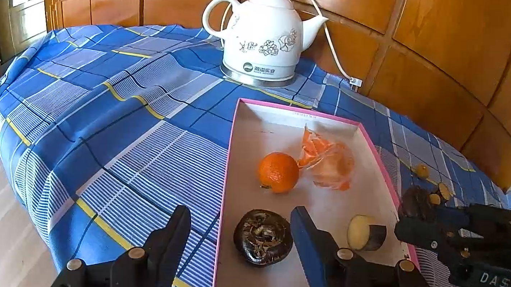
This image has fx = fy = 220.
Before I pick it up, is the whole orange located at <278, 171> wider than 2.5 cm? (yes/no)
yes
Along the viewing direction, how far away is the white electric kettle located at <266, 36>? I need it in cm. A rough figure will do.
33 cm
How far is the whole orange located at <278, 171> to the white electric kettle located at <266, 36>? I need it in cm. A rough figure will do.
25 cm
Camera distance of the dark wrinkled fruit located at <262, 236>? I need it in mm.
156 mm
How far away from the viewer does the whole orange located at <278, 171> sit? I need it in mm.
196 mm
